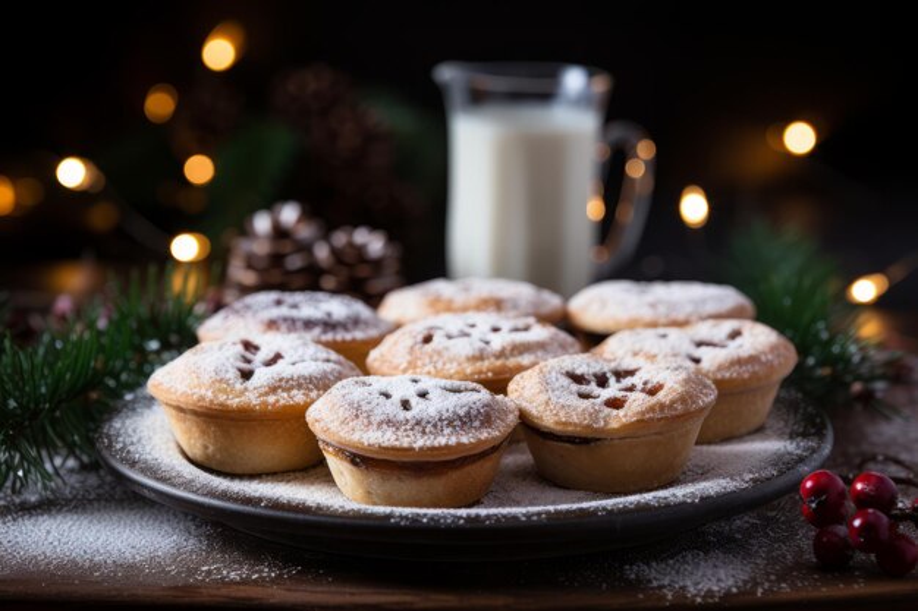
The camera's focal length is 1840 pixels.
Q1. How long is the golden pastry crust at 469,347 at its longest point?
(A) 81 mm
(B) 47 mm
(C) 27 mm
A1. (A)

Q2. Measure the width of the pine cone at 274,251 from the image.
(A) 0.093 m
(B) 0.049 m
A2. (B)

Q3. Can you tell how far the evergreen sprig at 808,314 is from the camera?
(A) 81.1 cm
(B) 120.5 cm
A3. (A)

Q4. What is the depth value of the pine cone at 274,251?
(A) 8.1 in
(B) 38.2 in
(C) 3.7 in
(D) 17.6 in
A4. (B)

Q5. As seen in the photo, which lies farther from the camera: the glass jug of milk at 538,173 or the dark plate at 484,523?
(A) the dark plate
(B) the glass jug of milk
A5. (B)

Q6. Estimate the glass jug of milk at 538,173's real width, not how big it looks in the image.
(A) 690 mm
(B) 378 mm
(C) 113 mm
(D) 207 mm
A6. (C)

